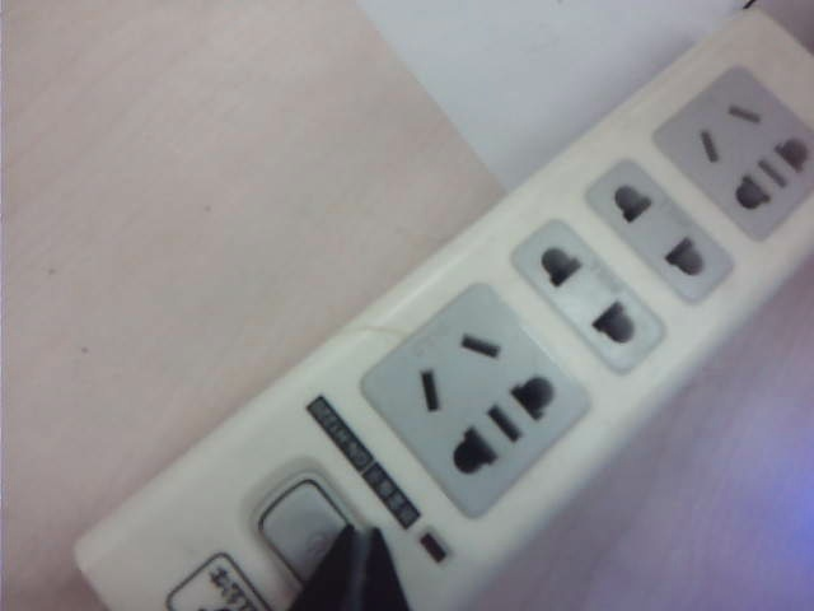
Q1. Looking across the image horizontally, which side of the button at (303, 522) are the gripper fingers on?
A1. Right.

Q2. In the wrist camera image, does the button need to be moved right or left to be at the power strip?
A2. Right.

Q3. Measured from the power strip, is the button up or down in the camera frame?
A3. Down.

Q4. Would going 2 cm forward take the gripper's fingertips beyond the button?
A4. Yes.

